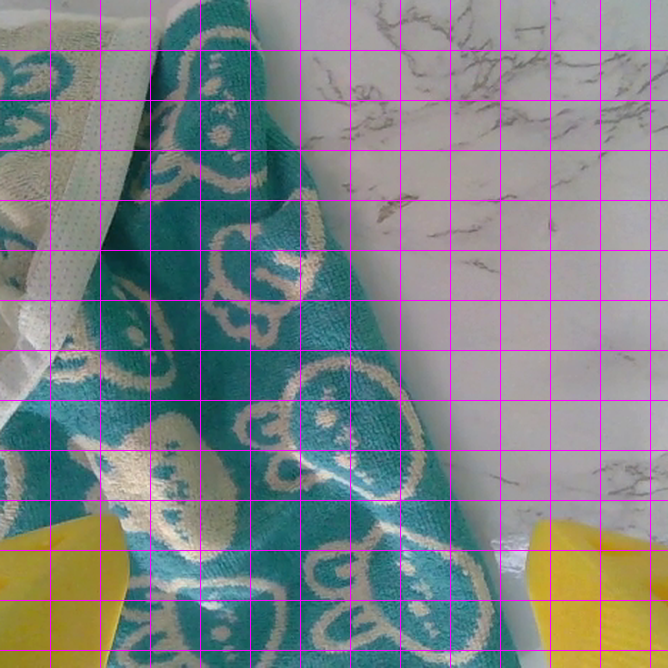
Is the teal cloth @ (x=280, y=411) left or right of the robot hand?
left

